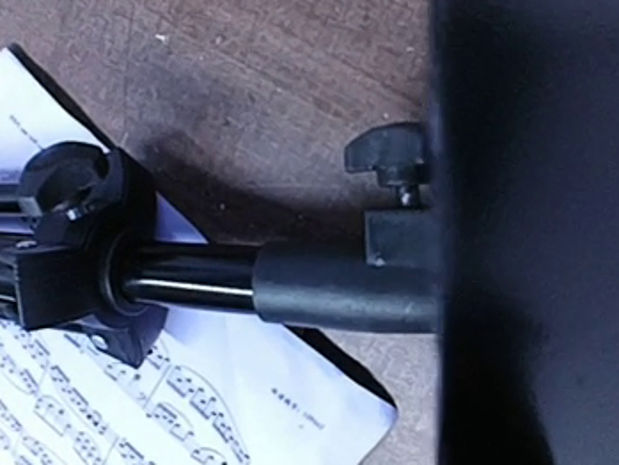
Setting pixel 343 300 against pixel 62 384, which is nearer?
pixel 343 300

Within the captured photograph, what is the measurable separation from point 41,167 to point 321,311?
0.282ft

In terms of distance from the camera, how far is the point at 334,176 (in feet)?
0.572

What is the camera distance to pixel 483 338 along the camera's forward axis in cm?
8.5

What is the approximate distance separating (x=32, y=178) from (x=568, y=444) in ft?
0.470

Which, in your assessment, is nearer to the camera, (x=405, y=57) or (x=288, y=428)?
(x=405, y=57)

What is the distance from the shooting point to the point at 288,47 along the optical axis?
0.174m

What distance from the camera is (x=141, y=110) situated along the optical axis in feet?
0.652

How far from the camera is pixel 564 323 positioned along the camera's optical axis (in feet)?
0.271

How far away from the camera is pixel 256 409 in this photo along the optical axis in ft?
0.627

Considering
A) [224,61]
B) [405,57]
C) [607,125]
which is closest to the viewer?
[607,125]

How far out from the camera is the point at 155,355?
211 millimetres

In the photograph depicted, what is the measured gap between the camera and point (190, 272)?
16.1 cm

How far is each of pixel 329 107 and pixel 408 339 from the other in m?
0.072

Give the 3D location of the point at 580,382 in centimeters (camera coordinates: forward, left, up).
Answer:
(8.3, -4.1, -2.3)

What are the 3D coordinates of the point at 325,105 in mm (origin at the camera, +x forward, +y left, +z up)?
(172, -4, 37)

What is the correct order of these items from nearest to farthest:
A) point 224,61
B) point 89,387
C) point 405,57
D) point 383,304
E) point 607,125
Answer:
point 607,125
point 383,304
point 405,57
point 224,61
point 89,387

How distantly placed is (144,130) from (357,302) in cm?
10.3

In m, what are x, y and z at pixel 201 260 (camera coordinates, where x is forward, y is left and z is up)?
(0.160, 0.029, -0.007)

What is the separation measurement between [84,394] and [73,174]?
0.110 metres

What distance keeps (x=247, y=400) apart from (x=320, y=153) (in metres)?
0.083

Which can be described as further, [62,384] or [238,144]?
[62,384]

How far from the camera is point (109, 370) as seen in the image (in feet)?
0.722
